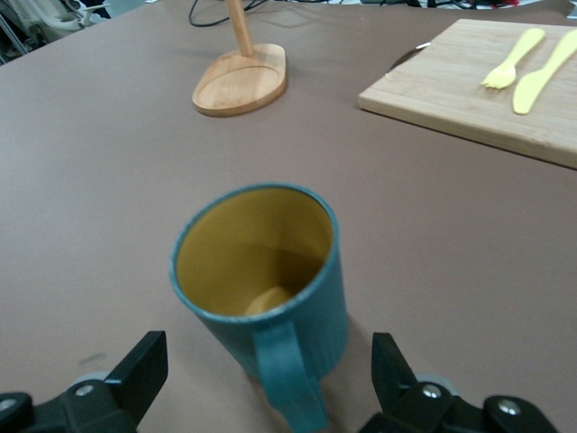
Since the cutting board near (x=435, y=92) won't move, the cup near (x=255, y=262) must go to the right in the image to meet it.
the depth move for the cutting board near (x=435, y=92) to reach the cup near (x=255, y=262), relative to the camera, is closer
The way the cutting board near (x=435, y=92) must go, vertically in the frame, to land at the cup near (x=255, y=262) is down.
